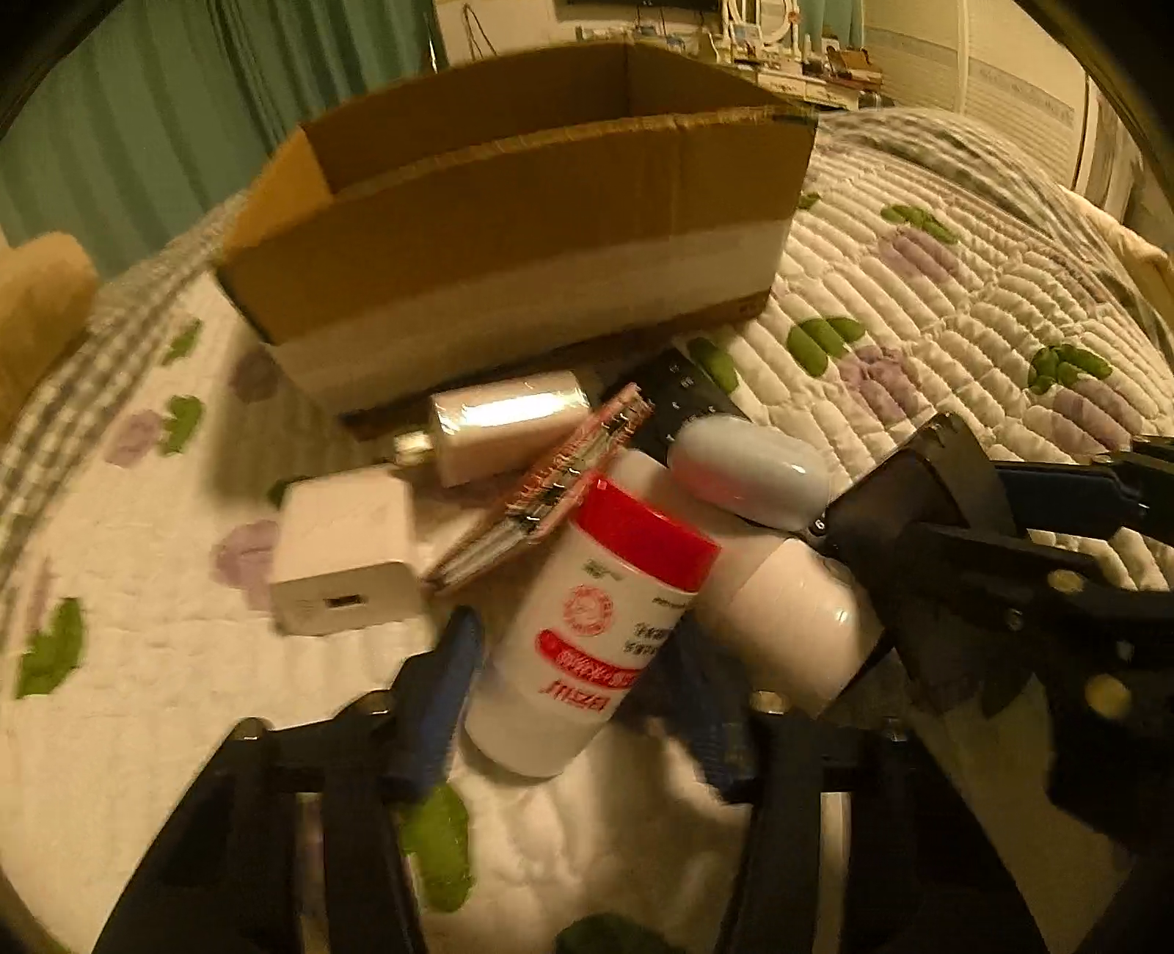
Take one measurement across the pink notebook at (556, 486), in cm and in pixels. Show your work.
Physical size ~ 8.3 cm
Edges: (445, 594), (645, 401)
Apparent size = sqrt((645 - 445)**2 + (594 - 401)**2) = 278 px
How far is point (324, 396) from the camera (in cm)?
15.4
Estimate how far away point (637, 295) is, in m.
0.157
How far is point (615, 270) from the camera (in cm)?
14.3
